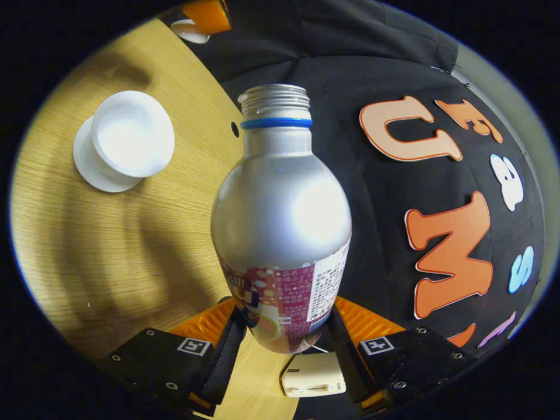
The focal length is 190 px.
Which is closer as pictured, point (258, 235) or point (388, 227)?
point (258, 235)

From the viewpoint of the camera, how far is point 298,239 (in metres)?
0.062

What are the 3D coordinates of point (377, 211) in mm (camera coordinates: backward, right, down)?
(-444, 251, 3)

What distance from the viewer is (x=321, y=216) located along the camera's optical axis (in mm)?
65

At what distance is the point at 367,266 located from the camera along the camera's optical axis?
1.454 feet

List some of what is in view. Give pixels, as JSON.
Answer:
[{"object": "water bottle", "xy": [280, 221]}, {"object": "table", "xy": [101, 256]}, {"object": "teacup", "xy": [132, 133]}, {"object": "small white box", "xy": [314, 382]}]

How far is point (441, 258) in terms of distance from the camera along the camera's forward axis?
359 millimetres

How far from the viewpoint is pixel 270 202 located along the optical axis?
63mm

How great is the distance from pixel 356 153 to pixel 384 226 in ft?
0.829

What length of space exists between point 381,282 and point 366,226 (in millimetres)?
186

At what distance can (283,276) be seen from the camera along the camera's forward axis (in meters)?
0.066

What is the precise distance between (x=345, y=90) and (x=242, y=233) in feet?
2.425

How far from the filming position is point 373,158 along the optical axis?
48.1 centimetres

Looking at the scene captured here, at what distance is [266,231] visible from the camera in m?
0.062

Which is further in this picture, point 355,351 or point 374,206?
point 374,206

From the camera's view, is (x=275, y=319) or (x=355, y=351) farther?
(x=275, y=319)

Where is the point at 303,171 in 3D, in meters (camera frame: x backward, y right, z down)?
(-0.068, 0.009, -0.016)

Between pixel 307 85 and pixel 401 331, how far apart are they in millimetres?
828
